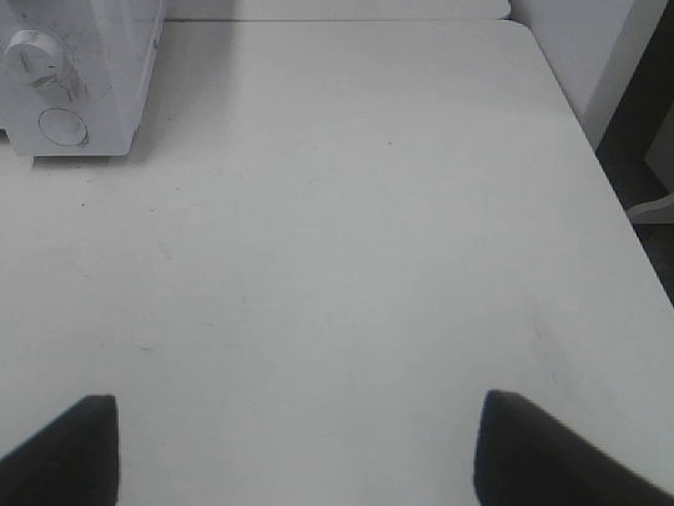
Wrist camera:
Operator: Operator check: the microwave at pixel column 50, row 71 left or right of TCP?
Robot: It's left for the microwave at pixel column 50, row 71.
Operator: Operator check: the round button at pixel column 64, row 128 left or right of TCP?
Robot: It's left for the round button at pixel column 64, row 128.
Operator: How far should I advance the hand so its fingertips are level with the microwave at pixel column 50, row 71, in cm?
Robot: Looks like 35.6cm.
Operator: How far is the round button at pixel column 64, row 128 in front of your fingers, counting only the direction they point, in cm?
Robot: 39.5cm forward.
